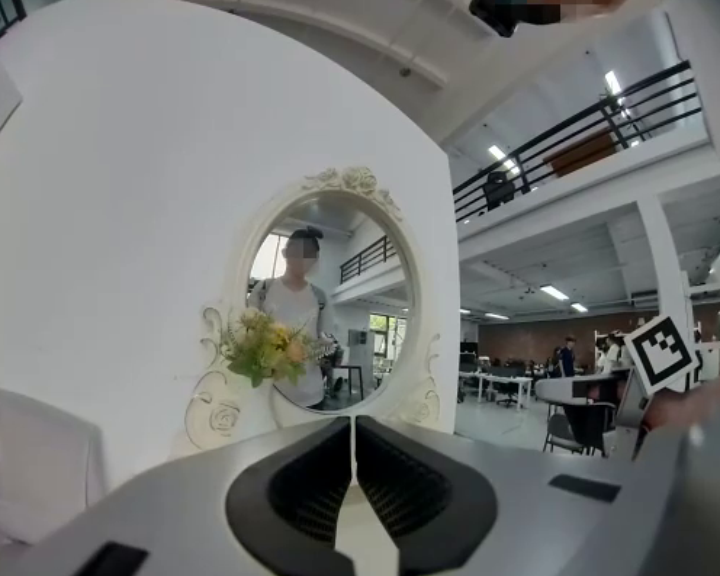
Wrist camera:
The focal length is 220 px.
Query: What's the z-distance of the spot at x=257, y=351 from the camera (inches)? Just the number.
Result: 12.1
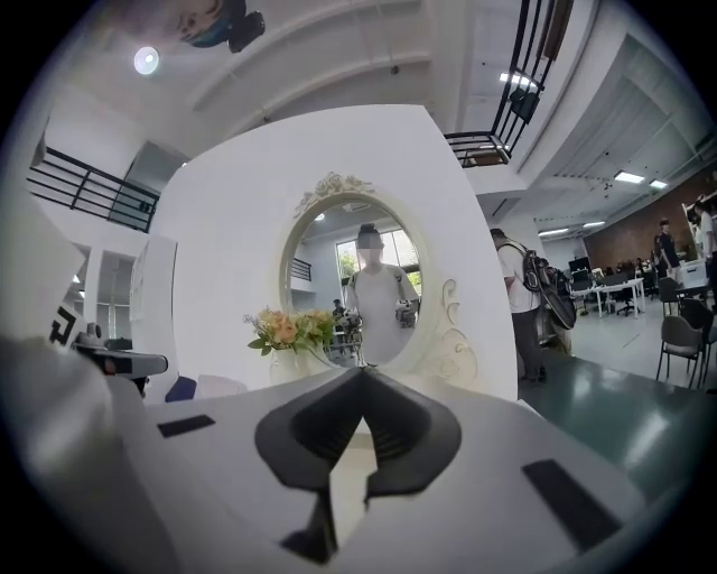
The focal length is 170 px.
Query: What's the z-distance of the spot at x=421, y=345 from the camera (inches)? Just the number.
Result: 16.2
